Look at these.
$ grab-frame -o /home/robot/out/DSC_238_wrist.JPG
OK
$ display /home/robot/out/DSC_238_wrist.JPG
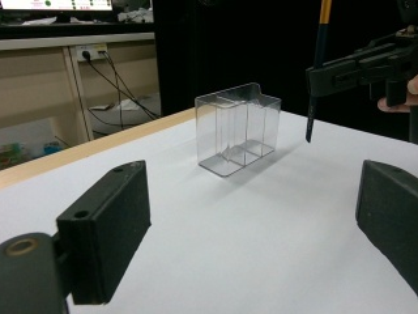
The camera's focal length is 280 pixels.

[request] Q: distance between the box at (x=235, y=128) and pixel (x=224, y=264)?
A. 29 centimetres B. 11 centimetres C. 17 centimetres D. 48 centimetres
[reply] C
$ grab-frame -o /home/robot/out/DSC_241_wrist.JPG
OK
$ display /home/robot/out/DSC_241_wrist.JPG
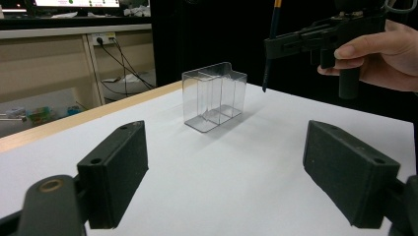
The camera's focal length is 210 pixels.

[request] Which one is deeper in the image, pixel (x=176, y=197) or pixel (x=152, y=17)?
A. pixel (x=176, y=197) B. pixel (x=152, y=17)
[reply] B
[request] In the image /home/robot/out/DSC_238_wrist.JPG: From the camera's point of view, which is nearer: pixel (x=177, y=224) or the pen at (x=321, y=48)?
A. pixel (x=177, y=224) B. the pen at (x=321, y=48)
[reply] B
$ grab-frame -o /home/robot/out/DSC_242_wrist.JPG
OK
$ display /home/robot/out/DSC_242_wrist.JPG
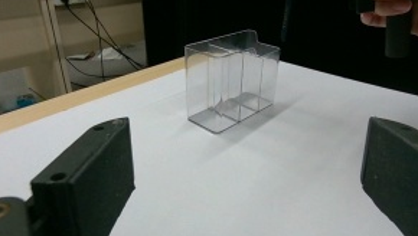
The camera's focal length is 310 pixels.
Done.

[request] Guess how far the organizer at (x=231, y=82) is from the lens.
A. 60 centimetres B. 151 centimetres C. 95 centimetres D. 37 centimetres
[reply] D
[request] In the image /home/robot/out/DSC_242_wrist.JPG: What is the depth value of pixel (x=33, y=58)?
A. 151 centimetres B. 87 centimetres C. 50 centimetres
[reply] A
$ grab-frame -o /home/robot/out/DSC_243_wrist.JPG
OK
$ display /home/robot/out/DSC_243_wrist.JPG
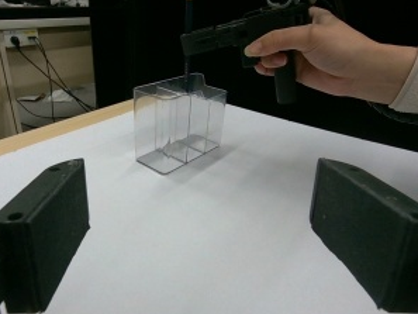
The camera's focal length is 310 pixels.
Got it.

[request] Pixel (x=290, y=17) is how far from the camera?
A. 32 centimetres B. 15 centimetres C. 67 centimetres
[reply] A
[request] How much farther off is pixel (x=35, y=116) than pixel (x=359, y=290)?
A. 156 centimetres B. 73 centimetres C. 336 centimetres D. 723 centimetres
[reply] A
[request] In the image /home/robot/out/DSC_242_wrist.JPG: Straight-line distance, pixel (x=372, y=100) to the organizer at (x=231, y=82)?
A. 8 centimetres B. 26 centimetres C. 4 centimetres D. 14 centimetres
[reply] B
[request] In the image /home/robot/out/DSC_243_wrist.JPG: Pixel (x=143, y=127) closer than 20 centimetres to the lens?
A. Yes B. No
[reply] B
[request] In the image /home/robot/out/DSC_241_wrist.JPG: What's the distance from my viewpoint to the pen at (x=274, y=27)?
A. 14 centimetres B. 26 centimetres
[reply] B
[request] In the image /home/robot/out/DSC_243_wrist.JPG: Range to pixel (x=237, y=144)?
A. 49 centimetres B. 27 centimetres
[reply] A
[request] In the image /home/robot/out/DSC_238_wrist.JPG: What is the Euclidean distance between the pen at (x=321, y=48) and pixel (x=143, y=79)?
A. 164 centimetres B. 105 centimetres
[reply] A
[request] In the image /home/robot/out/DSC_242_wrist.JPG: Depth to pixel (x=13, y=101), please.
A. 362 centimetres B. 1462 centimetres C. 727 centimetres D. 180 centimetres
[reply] D
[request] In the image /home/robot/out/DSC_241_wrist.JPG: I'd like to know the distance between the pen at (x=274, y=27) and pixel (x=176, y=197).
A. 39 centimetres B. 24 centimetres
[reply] B
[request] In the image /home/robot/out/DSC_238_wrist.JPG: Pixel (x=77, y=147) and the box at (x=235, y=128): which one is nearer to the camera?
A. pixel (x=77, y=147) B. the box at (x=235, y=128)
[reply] B
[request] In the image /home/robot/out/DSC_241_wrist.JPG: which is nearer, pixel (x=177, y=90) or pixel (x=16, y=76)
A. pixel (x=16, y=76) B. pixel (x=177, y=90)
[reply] B
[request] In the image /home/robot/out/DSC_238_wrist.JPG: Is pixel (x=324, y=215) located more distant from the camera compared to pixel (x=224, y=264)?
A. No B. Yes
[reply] B
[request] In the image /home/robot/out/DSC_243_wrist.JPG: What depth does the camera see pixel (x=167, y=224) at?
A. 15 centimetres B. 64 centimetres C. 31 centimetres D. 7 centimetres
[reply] C
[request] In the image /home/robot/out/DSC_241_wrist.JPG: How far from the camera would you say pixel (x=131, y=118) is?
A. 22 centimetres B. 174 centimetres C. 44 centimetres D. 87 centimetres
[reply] C
